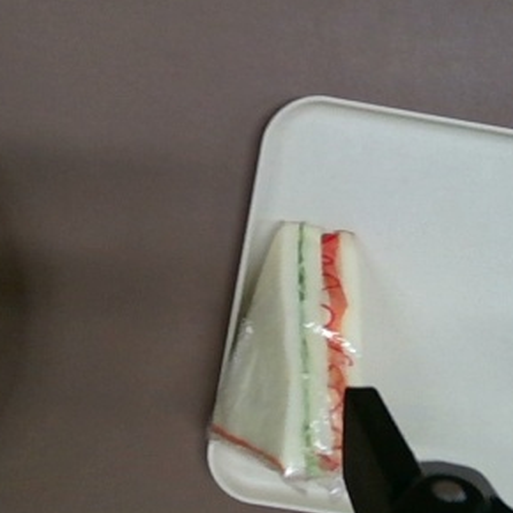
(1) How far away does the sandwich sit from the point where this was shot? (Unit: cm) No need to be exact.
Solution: 37 centimetres.
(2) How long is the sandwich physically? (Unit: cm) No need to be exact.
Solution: 14 centimetres.
